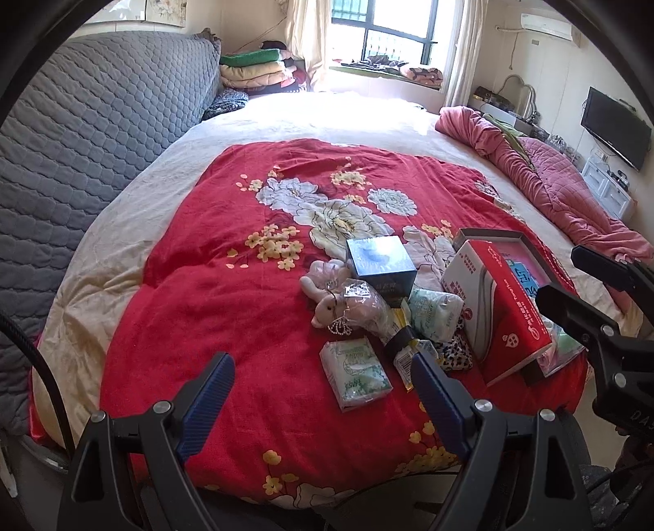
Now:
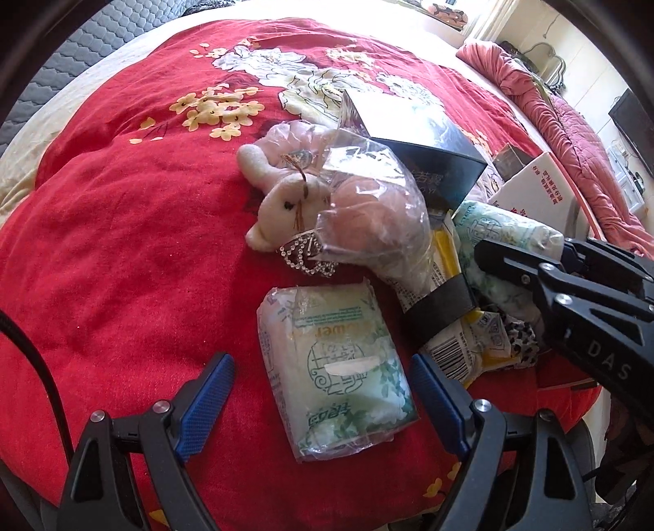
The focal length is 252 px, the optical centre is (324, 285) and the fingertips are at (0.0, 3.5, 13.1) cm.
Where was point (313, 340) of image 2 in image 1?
[344, 358]
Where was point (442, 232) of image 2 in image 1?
[400, 309]
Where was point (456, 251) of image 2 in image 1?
[406, 316]
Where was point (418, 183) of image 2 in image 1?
[382, 290]
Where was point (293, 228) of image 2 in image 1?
[332, 317]
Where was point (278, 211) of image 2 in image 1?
[325, 311]
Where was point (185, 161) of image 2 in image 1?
[270, 284]
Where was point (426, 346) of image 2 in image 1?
[395, 359]
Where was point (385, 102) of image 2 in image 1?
[366, 248]
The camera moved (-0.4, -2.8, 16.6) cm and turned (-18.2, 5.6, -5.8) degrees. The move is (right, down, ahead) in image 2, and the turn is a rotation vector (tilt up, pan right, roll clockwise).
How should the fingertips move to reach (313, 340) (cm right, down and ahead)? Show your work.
Same point in image 1: (344, 358)
Lens distortion: too large to triangulate
Depth by eye ≈ 9.7 cm
Right of the camera = (x - centre x) × depth / focal length = (313 - 324) × 9.7 / 252 = -0.4 cm
Down from the camera = (y - centre y) × depth / focal length = (340 - 285) × 9.7 / 252 = 2.1 cm
From the fingertips = (right, down, depth) - fingertips = (-0.4, 2.1, 9.7) - (0.0, 3.5, 13.1) = (-0.4, -1.4, -3.4) cm
Is that point where the fingertips would close? no
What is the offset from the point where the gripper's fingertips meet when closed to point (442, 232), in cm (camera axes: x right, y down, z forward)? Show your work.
Same point in image 1: (400, 309)
Lens distortion: too large to triangulate
Depth by eye ≈ 13.0 cm
Right of the camera ≈ 6.7 cm
Down from the camera ≈ -3.0 cm
From the fingertips = (right, down, depth) - fingertips = (6.7, -3.0, 13.0) - (0.0, 3.5, 13.1) = (6.7, -6.5, -0.1) cm
Is that point where the fingertips would close? no
